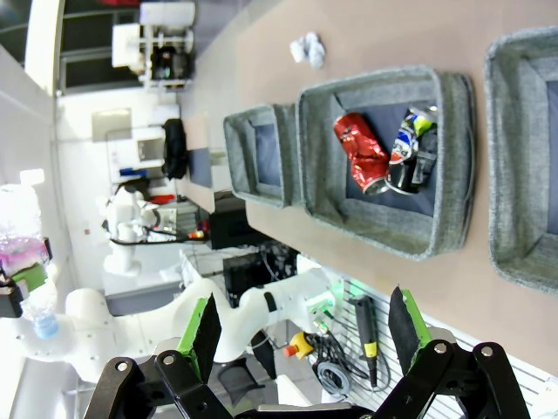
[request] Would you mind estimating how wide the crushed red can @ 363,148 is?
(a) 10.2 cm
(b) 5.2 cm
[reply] b
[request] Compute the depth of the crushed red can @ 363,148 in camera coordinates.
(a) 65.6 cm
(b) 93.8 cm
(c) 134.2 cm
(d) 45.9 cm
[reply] d
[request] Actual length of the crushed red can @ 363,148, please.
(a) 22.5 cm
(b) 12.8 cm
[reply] b
